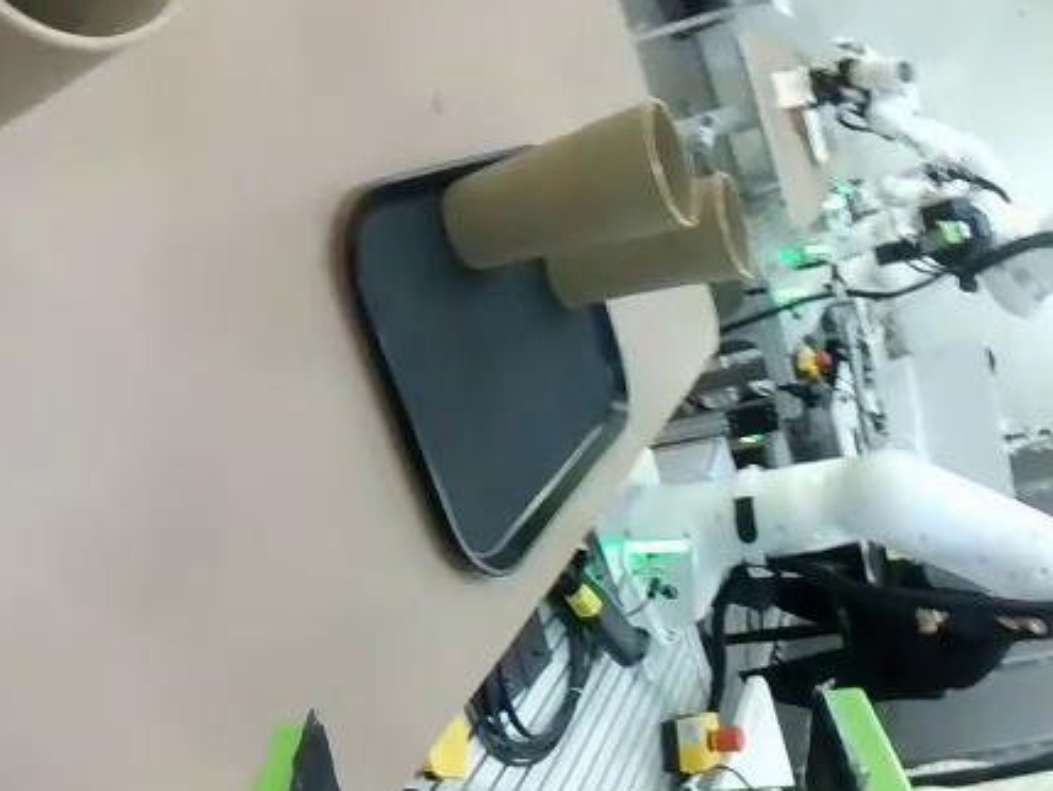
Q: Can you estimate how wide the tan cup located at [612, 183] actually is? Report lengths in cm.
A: 7.2 centimetres
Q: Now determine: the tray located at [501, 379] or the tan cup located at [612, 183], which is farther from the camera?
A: The tray
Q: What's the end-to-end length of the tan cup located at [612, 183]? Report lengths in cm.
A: 16.9 centimetres
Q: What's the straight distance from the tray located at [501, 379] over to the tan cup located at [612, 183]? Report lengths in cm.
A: 17.0 centimetres
